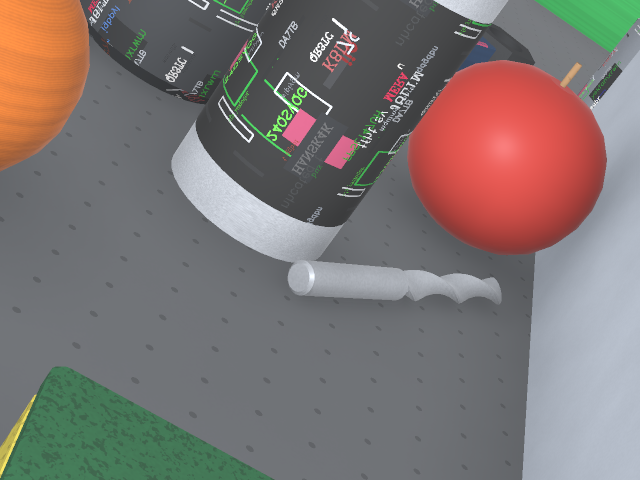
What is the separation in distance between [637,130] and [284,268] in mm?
189

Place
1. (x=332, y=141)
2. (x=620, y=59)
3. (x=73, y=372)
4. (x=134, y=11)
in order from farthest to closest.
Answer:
(x=620, y=59), (x=134, y=11), (x=332, y=141), (x=73, y=372)

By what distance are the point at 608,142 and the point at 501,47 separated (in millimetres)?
200

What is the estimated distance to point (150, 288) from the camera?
0.32m

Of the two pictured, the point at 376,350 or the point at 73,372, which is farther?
the point at 376,350

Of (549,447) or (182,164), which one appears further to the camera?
(182,164)

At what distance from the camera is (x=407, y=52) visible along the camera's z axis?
0.35 metres

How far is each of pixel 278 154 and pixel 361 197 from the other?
3.5cm

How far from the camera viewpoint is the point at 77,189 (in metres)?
0.34

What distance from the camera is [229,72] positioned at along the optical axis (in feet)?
1.23

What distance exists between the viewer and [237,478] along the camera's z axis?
0.23 meters

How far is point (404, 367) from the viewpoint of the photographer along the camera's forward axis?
37.0 cm

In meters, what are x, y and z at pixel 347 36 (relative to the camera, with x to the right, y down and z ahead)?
(0.008, -0.056, 0.345)

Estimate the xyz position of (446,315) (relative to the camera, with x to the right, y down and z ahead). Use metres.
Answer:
(0.042, 0.025, 0.418)

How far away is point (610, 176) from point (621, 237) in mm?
73

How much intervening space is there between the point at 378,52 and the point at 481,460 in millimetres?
118

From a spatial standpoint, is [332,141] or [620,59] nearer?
[332,141]

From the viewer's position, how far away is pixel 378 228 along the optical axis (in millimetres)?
444

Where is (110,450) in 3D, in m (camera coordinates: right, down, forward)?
(-0.036, 0.036, 0.212)

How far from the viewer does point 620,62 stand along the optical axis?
688mm

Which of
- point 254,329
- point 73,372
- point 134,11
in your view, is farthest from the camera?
point 134,11

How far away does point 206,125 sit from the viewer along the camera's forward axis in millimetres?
374

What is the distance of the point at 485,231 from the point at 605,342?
0.10 metres
